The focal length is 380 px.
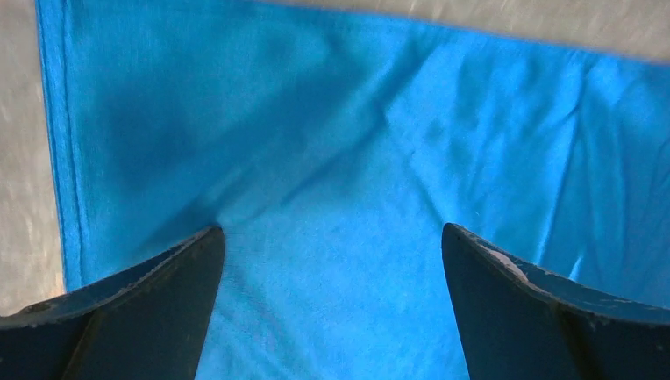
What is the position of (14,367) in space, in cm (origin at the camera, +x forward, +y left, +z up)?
(5.3, 4.5, -2.5)

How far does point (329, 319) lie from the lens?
18.4 centimetres

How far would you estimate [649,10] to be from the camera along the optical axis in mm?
204

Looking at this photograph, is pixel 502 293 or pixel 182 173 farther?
pixel 182 173

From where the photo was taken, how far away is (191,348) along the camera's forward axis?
116 millimetres

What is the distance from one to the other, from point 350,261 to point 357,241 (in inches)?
0.41

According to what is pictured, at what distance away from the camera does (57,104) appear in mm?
122

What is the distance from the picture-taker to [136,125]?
13.2 centimetres

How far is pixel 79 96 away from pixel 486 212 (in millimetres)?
187

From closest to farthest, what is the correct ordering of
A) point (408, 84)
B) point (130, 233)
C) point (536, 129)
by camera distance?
point (130, 233), point (408, 84), point (536, 129)

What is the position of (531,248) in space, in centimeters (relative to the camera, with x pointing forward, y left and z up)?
(22.2, -11.5, -3.5)

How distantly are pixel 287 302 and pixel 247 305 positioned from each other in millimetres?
18

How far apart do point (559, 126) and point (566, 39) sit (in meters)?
0.04

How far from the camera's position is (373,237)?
180 mm

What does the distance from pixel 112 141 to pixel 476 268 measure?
12.7 cm

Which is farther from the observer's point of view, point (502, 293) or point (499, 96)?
point (499, 96)

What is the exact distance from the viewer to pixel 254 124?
5.75 inches

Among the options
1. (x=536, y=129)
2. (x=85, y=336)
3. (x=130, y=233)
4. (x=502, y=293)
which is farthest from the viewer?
(x=536, y=129)

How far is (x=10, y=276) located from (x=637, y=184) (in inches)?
12.92

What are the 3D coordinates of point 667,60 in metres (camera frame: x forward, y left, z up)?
(0.220, -0.196, 0.076)

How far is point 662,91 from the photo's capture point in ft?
0.74

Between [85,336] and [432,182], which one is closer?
[85,336]

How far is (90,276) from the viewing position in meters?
0.14
